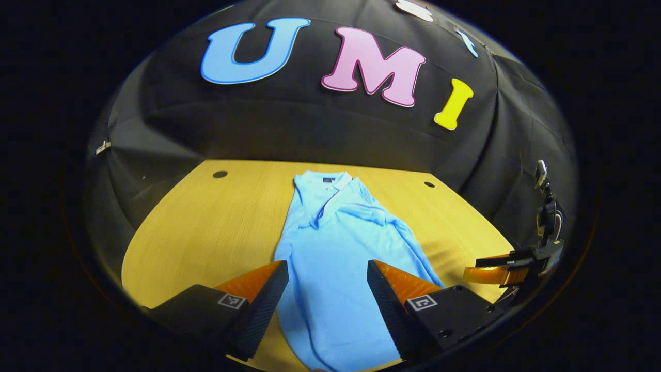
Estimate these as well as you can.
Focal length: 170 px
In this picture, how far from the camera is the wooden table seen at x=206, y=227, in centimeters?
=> 27 cm
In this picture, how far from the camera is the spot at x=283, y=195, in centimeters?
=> 41 cm
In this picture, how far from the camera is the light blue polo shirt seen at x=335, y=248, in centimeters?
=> 28 cm
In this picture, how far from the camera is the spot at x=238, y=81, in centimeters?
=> 33 cm
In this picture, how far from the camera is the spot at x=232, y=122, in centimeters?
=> 44 cm
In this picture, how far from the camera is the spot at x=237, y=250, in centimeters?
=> 24 cm
